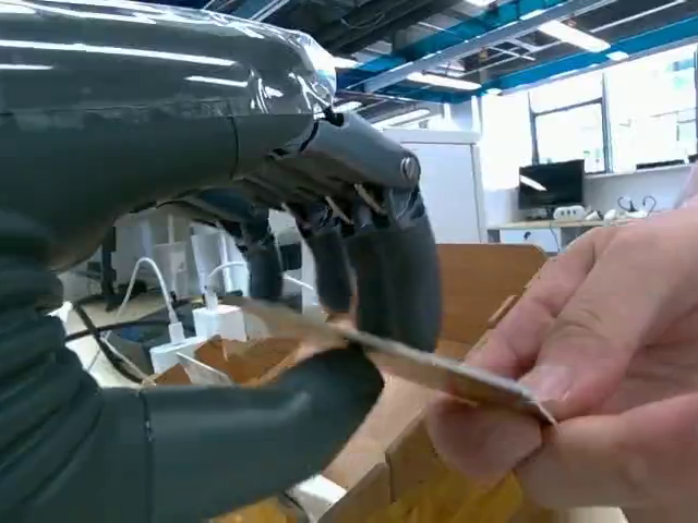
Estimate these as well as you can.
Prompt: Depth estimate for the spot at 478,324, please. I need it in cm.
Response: about 26.9 centimeters

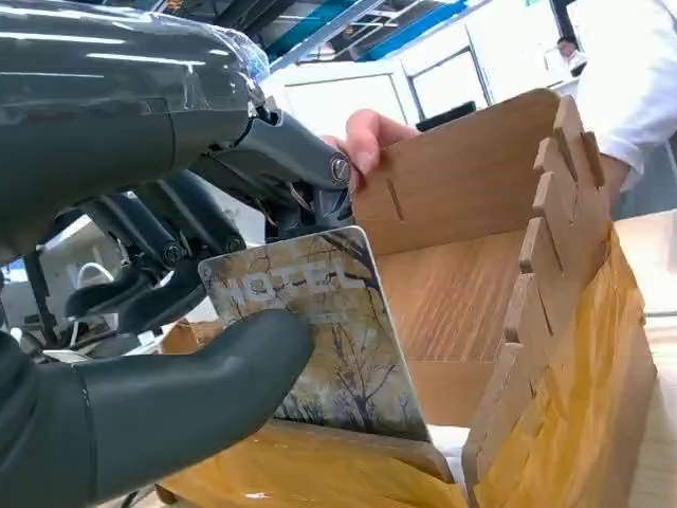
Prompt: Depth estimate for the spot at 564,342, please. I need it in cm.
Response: about 14.1 centimeters

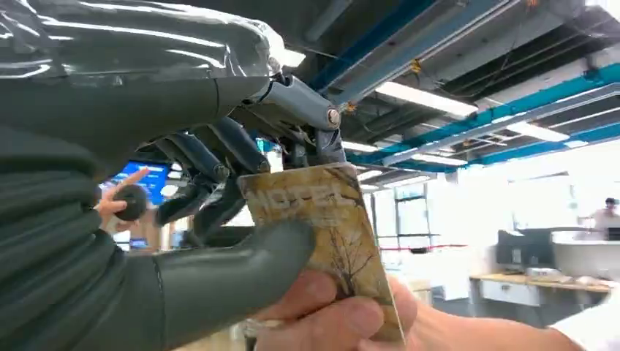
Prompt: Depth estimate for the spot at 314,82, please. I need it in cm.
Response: about 333.2 centimeters

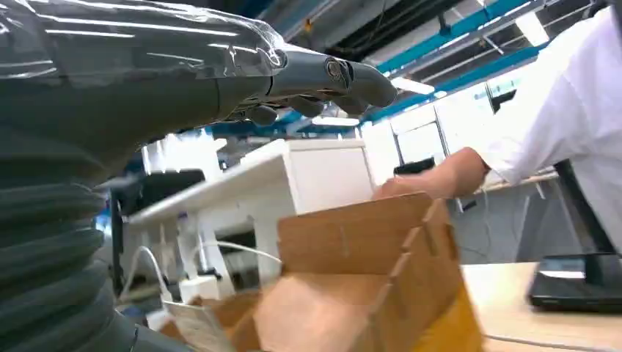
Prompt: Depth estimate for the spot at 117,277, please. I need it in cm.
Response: about 102.1 centimeters

